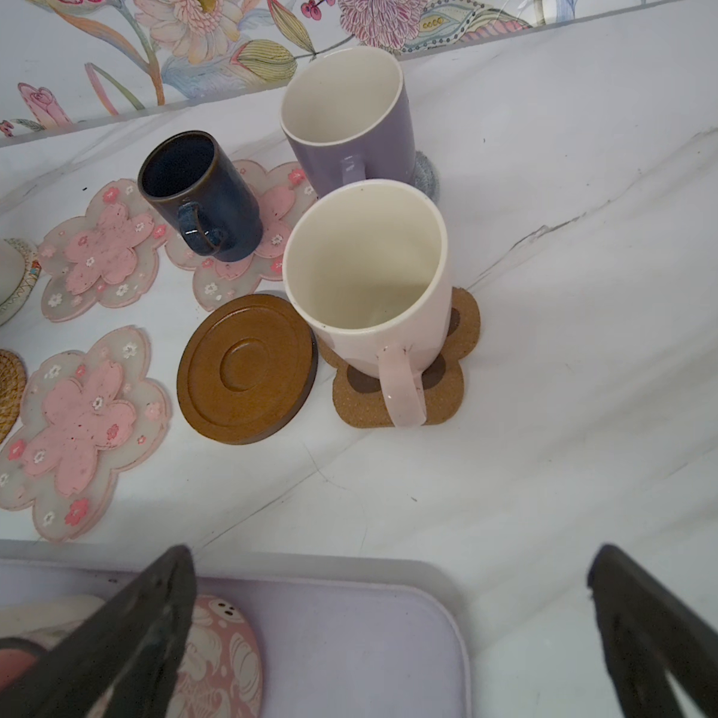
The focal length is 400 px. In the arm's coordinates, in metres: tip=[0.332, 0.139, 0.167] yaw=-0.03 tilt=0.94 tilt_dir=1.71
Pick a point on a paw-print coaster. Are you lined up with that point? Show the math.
Paw-print coaster: at (357, 395)
Spot straight below the gripper: (444, 555)
Gap right in the image: about -0.052 m
Gap up in the image: about 0.092 m
Image right, in the arm's axes = (cos(yaw), sin(yaw)) = (cos(-0.03), sin(-0.03)) = (1.000, -0.030)
Image up, in the arm's axes = (-sin(yaw), cos(yaw)) = (0.030, 1.000)
Move = gap right * image right + gap up * image up = -0.052 * (1.000, -0.030) + 0.092 * (0.030, 1.000) = (-0.049, 0.094) m
Target = tip + move = (0.332, 0.139) + (-0.049, 0.094) = (0.283, 0.233) m
Distance to move = sqrt((-0.049)^2 + 0.094^2) = 0.106 m
Lined up (within 0.02 m)? 0.106 >= 0.02, so no
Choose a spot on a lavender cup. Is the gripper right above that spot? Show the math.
Lavender cup: at (345, 113)
Spot straight below the gripper: (444, 555)
Gap right in the image: about -0.047 m
Gap up in the image: about 0.280 m
Image right, in the arm's axes = (cos(yaw), sin(yaw)) = (cos(-0.03), sin(-0.03)) = (1.000, -0.030)
Image up, in the arm's axes = (-sin(yaw), cos(yaw)) = (0.030, 1.000)
Move = gap right * image right + gap up * image up = -0.047 * (1.000, -0.030) + 0.280 * (0.030, 1.000) = (-0.039, 0.281) m
Target = tip + move = (0.332, 0.139) + (-0.039, 0.281) = (0.293, 0.420) m
Distance to move = sqrt((-0.039)^2 + 0.281^2) = 0.284 m
Lined up (within 0.02 m)? 0.284 >= 0.02, so no
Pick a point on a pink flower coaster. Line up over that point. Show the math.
Pink flower coaster: at (94, 412)
Spot straight below the gripper: (444, 555)
Gap right in the image: about -0.272 m
Gap up in the image: about 0.098 m
Image right, in the arm's axes = (cos(yaw), sin(yaw)) = (cos(-0.03), sin(-0.03)) = (1.000, -0.030)
Image up, in the arm's axes = (-sin(yaw), cos(yaw)) = (0.030, 1.000)
Move = gap right * image right + gap up * image up = -0.272 * (1.000, -0.030) + 0.098 * (0.030, 1.000) = (-0.269, 0.106) m
Target = tip + move = (0.332, 0.139) + (-0.269, 0.106) = (0.063, 0.245) m
Distance to move = sqrt((-0.269)^2 + 0.106^2) = 0.289 m
Lined up to begin with (within 0.02 m)? 0.289 >= 0.02, so no
